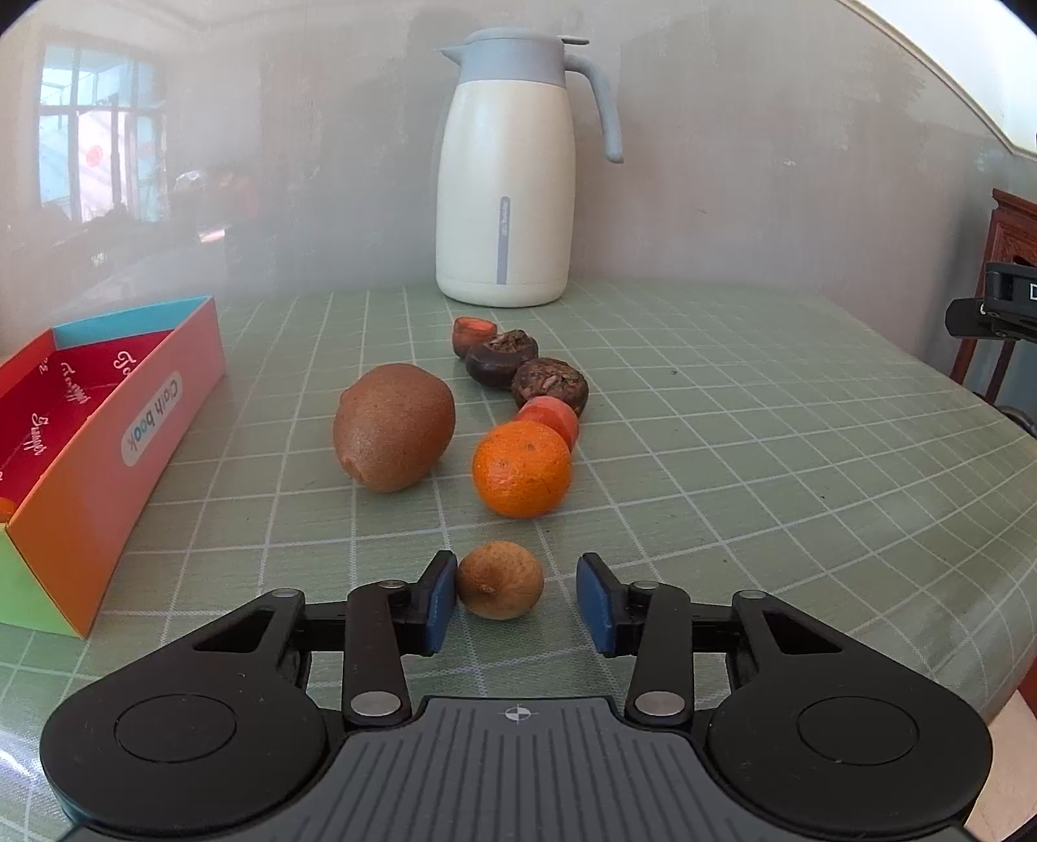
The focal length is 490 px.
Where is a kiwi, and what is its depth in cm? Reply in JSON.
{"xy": [393, 436], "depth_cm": 18.2}
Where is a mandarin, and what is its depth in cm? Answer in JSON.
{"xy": [522, 468], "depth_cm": 17.5}
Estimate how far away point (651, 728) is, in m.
0.057
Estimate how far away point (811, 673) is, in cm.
6.1
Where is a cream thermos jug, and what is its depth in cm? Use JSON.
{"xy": [506, 175], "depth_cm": 35.4}
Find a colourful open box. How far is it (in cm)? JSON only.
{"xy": [130, 441], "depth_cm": 16.6}
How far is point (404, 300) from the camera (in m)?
0.432
